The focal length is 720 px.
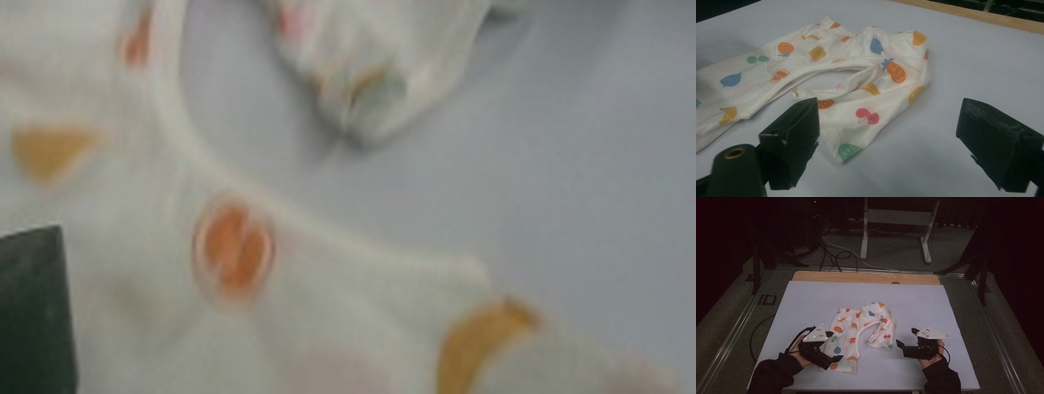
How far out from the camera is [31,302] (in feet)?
0.256

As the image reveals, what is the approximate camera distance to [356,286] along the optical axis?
21.0cm

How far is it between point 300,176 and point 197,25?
3.10 inches

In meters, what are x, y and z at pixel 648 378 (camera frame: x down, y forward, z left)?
(0.051, 0.199, -0.084)

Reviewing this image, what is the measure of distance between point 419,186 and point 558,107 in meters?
0.064

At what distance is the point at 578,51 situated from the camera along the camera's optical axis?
275mm

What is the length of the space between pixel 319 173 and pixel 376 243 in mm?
31

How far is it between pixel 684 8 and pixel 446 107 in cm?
11.8

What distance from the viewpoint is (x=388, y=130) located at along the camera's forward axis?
24.6 cm

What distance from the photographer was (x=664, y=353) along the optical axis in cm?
20.5

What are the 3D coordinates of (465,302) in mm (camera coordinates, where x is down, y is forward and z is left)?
(31, 209, -34)

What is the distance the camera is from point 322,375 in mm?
194

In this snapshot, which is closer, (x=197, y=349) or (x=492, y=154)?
(x=197, y=349)

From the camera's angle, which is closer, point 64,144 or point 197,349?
point 197,349

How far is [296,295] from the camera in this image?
208 mm

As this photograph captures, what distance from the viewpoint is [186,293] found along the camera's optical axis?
0.674 ft

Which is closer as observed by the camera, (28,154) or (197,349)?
(197,349)

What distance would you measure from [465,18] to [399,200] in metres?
0.092

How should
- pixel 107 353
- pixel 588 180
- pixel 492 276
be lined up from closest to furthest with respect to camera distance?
pixel 107 353
pixel 492 276
pixel 588 180

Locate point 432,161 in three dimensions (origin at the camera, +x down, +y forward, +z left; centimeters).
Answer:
(-1.2, 24.0, -2.8)

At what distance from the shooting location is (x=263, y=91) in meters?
0.254

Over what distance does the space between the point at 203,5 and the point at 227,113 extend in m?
0.054

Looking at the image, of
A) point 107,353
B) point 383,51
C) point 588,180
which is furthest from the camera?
point 383,51
